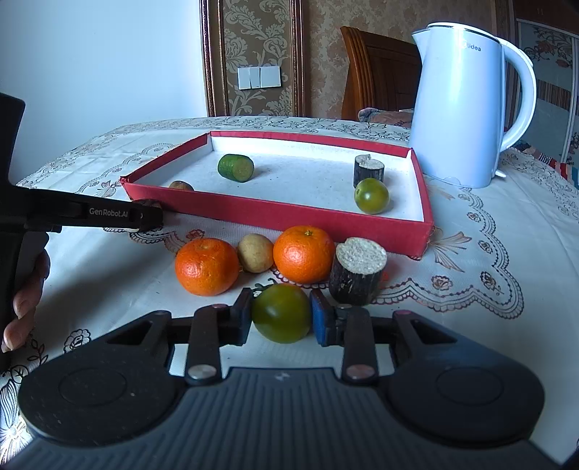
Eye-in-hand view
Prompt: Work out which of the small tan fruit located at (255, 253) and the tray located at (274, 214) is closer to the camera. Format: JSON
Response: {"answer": "small tan fruit"}

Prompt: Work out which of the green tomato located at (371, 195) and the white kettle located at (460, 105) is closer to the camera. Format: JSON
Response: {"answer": "green tomato"}

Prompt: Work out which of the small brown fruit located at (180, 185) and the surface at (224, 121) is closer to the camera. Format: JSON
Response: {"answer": "small brown fruit located at (180, 185)"}

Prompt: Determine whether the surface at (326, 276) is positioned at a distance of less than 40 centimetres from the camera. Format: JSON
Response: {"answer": true}

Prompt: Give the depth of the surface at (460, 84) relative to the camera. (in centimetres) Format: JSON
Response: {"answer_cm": 26.3}

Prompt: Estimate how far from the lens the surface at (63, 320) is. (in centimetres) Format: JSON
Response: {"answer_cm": 14.9}

